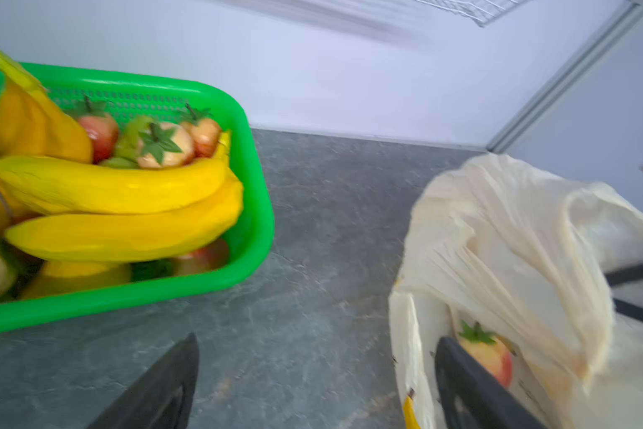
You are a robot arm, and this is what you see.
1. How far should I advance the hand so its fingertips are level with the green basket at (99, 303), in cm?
About 8.3 centimetres.
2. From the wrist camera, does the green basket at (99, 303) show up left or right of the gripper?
Hmm, left.
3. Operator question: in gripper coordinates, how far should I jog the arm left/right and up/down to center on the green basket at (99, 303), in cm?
Move the gripper 14.3 centimetres to the left and 6.1 centimetres down.
